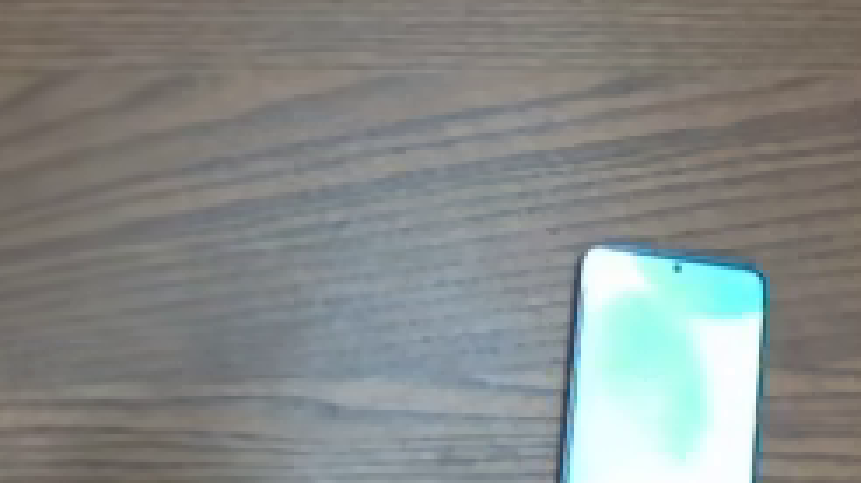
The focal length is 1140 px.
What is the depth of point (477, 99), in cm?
45.3
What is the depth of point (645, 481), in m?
0.432
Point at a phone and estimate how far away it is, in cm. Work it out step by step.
Location: (663, 456)
Edge pixels: (564, 453), (752, 468)
Size in pixels = √((752 − 564)² + (468 − 453)²) = 189 px
Actual size ≈ 7.4 cm
Distance = focal length × actual size ÷ size in pixels = 1140 × 7.4 ÷ 189 = 44.6 cm
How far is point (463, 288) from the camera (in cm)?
44.0
